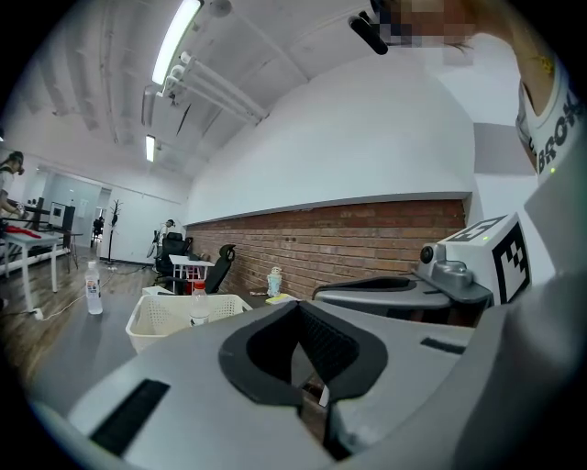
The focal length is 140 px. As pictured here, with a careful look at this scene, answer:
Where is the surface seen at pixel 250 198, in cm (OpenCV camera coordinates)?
(-43.9, -35.4, 133.7)

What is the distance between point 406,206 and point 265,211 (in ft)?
3.455

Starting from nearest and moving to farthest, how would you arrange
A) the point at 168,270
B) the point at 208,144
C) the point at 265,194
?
the point at 265,194 < the point at 168,270 < the point at 208,144

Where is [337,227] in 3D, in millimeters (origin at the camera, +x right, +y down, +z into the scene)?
(282, -44, 878)

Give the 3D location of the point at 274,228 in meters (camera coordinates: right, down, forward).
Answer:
(-0.178, -0.053, 1.235)

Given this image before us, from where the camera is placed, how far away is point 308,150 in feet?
3.192

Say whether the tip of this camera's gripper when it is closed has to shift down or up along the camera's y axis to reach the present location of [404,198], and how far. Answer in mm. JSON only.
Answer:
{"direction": "up", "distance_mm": 237}

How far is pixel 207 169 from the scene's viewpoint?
9.450 ft

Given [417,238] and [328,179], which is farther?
[328,179]

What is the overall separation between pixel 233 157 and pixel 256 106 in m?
0.834

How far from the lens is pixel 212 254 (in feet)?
6.736

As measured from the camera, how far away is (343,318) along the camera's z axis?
0.076m

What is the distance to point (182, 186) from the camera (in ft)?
12.495

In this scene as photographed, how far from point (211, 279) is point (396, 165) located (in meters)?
1.720

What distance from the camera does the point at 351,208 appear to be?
839 mm

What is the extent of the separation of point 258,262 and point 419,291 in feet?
4.337

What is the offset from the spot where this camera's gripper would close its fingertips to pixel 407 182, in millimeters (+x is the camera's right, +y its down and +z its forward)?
(545, -307, 435)

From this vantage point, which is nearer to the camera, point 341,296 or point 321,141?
point 341,296

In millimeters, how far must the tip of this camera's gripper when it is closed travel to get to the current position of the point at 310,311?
18

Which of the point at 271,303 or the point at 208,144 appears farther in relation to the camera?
the point at 208,144

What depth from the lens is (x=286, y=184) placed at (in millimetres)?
1050

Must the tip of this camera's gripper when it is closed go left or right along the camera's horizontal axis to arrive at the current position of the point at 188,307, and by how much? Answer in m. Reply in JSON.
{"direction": "left", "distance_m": 0.405}

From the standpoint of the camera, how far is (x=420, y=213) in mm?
588

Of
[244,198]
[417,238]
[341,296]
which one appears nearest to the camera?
[341,296]

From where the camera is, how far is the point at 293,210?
112.8 cm

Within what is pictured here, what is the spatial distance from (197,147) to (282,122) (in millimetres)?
2653

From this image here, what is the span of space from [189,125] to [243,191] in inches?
93.02
